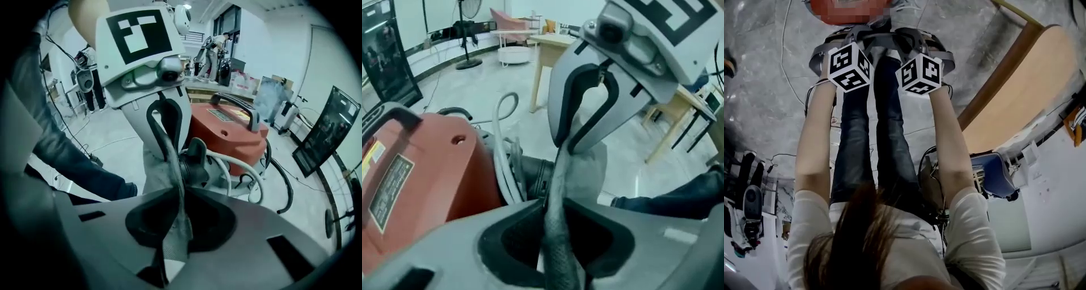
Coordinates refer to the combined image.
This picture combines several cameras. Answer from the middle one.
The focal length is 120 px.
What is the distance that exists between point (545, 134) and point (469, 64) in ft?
5.56

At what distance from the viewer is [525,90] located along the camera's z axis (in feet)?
3.24

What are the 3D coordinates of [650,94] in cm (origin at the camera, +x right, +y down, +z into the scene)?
(9.7, -4.6, 7.8)

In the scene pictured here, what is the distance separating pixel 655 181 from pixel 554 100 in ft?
2.68

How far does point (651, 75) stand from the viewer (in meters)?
0.07

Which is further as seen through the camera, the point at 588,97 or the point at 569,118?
the point at 588,97

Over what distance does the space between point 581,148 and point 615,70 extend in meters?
0.09

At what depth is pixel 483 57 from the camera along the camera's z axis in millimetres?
1681

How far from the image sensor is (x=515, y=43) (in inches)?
85.28

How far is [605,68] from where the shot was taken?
94 mm

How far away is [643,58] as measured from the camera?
0.214ft

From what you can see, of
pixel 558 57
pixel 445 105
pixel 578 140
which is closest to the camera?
pixel 578 140

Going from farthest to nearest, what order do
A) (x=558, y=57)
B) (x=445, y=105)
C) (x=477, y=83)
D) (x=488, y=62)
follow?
(x=488, y=62), (x=477, y=83), (x=445, y=105), (x=558, y=57)

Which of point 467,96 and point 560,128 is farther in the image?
point 467,96

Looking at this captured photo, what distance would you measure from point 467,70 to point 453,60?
714 millimetres

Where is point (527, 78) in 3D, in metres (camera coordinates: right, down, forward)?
(-0.168, -0.710, 1.152)

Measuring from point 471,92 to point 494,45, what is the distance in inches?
79.02

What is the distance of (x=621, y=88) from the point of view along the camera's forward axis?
0.295 ft

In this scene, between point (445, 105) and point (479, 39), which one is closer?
point (445, 105)

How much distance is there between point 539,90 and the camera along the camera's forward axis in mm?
991

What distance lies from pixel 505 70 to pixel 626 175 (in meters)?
1.58

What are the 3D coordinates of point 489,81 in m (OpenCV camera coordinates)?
(-0.553, -0.634, 1.071)

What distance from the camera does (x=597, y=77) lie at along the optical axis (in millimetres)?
113
